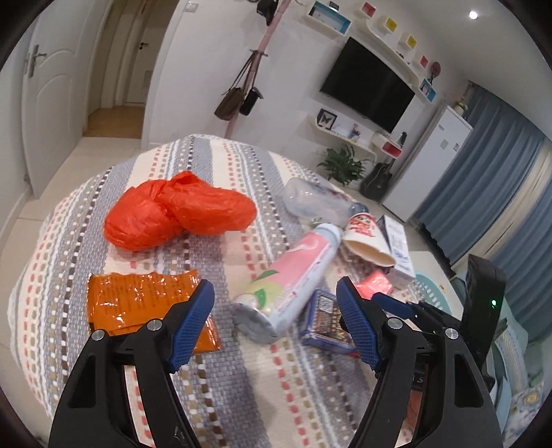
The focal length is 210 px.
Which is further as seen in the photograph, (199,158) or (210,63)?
(210,63)

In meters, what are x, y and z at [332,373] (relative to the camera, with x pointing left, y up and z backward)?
(-0.055, -0.140, -0.165)

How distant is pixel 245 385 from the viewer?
0.439ft

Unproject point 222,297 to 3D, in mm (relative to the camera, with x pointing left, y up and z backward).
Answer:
(49, -64, -185)

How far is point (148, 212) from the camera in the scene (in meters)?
0.152

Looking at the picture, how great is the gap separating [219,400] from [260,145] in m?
1.929

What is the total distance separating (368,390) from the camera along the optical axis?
15.9 cm

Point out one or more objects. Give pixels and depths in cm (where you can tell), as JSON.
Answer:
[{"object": "paper cup", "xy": [367, 241], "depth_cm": 25.6}, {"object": "pink-and-grey bottle", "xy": [293, 272], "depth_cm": 17.2}, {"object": "crumpled red plastic bag", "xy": [179, 214], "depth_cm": 16.6}, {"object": "striped woven cloth", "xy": [242, 396], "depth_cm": 12.6}, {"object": "clear plastic bottle", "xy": [314, 202]}, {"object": "orange foil packet", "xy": [138, 303], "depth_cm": 13.5}]

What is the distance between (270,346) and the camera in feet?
0.547

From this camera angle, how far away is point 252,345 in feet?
0.529

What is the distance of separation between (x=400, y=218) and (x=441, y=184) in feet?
2.612

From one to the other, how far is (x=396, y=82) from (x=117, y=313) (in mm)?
2447

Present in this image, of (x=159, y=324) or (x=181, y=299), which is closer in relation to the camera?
(x=159, y=324)

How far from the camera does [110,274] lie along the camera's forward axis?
0.140m

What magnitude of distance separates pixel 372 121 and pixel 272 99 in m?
1.079

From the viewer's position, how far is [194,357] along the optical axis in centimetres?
13.5

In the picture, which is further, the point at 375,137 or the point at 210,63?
the point at 375,137

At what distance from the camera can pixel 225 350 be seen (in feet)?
0.490
